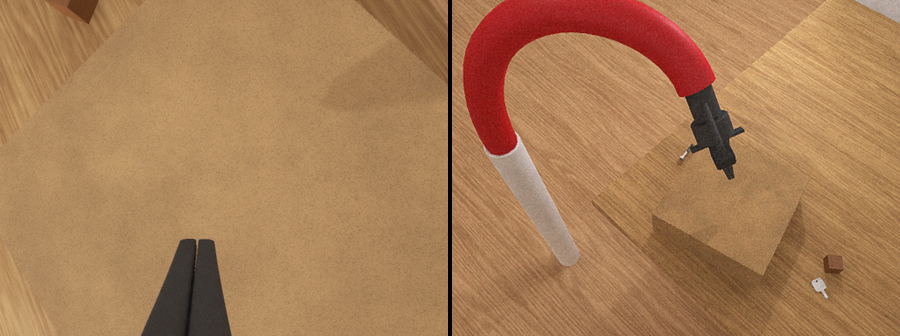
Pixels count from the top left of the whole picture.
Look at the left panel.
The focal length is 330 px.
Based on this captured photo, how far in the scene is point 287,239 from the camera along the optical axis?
0.173 metres

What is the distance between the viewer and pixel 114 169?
201 millimetres

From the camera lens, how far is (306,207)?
17.2cm

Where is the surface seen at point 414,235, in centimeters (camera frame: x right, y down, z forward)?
(9.3, 3.3, 15.9)

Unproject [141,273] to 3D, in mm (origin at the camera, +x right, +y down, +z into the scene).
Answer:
(-49, 62, 192)

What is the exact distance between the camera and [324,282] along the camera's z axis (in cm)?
16.7

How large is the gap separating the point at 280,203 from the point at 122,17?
0.249 m

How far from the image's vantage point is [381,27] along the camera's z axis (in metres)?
0.169

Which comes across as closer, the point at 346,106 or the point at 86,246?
the point at 346,106

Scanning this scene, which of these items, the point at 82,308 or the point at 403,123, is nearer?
the point at 403,123

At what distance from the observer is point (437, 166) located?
158 mm

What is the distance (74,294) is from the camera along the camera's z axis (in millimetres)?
202

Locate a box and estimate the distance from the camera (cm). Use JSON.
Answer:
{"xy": [240, 168], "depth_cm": 18.2}

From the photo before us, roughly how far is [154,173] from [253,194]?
0.199 feet

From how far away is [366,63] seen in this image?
17.0 cm

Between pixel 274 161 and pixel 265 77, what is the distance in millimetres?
48

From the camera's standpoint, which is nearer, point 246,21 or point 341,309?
point 341,309
